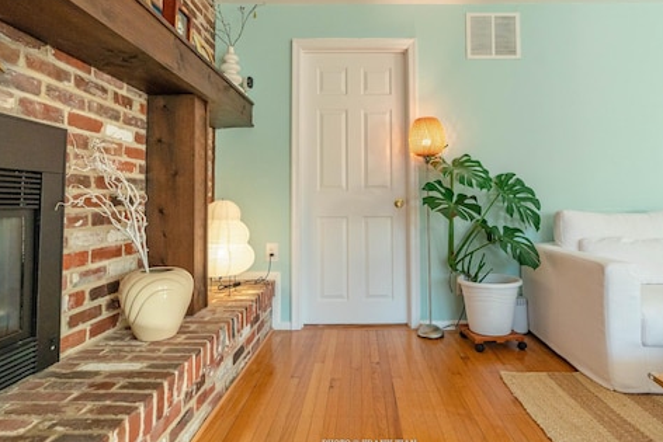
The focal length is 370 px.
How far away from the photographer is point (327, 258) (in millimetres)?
2679

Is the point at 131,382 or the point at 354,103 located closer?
the point at 131,382

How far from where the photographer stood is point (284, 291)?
263cm

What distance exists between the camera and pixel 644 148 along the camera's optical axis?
234 centimetres

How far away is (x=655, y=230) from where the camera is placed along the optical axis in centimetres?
208

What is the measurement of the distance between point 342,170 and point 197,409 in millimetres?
1644

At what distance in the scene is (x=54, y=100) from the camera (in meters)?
1.30

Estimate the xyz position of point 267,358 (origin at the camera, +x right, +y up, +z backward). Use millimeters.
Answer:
(-336, -750, -2176)

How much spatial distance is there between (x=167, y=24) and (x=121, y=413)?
1.28 m

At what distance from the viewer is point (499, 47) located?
240 centimetres

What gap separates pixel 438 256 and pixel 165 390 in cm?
184

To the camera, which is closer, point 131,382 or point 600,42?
point 131,382

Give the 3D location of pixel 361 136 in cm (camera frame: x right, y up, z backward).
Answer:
(23, 61, -259)

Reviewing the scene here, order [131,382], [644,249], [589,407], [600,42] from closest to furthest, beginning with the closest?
[131,382] < [589,407] < [644,249] < [600,42]

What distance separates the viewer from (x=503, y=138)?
8.01 feet

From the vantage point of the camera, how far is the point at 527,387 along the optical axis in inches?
66.7

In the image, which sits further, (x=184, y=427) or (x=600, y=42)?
(x=600, y=42)

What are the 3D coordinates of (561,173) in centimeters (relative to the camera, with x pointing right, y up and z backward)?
(161, 33, -241)

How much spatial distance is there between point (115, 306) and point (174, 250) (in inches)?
12.3

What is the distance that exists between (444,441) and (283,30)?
253cm

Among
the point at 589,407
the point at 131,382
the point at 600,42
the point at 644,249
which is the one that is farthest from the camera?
the point at 600,42

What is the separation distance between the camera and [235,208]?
234 cm

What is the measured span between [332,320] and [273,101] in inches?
62.3
